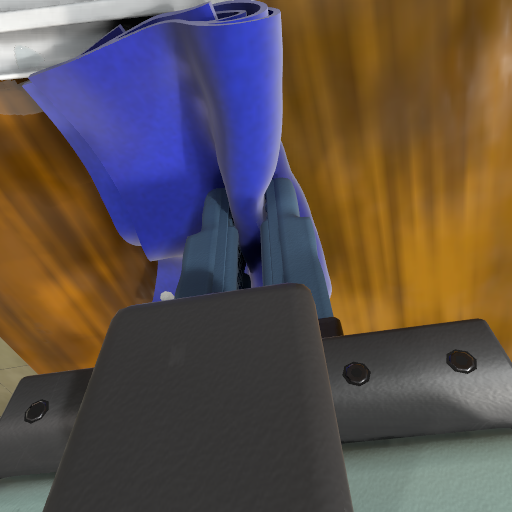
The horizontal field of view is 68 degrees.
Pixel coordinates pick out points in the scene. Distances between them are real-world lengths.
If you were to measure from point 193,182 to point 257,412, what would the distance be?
120 millimetres

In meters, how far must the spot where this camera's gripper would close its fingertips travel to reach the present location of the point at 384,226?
0.068

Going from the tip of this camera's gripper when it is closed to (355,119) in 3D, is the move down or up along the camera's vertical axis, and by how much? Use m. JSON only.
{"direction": "up", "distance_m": 0.037}

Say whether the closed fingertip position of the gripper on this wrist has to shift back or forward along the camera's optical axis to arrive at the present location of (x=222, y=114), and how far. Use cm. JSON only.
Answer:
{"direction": "back", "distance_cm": 4.9}

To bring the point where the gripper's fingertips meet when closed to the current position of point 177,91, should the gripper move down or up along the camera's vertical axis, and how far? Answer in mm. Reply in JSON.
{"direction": "up", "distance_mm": 36}

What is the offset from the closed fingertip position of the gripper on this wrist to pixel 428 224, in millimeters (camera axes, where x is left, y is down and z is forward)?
(-83, 3, 24)

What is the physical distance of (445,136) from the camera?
0.512 ft

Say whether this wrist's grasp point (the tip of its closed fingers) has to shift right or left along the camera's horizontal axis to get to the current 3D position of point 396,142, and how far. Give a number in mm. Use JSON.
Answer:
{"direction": "right", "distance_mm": 59}

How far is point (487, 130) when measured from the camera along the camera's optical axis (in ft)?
0.504

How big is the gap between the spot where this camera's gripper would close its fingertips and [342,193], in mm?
45

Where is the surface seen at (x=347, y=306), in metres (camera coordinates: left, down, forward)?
(-0.052, 0.029, 0.216)

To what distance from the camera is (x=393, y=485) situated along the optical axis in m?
0.052

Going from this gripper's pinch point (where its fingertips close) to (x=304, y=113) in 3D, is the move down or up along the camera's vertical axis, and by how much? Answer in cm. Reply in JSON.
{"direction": "up", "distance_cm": 3.9}

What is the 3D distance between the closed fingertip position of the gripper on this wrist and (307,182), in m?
0.032

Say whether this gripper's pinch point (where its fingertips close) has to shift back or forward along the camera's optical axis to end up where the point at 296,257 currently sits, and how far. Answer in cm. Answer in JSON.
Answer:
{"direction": "back", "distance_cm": 4.9}

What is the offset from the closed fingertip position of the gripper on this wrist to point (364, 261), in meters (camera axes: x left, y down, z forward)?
(-0.057, 0.021, 0.039)

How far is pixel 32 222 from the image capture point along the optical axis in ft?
0.637

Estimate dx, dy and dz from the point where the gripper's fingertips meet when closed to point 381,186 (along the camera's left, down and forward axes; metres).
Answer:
(-0.057, -0.013, 0.014)

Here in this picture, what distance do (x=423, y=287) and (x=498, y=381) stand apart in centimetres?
15.2

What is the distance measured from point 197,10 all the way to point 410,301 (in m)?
0.174
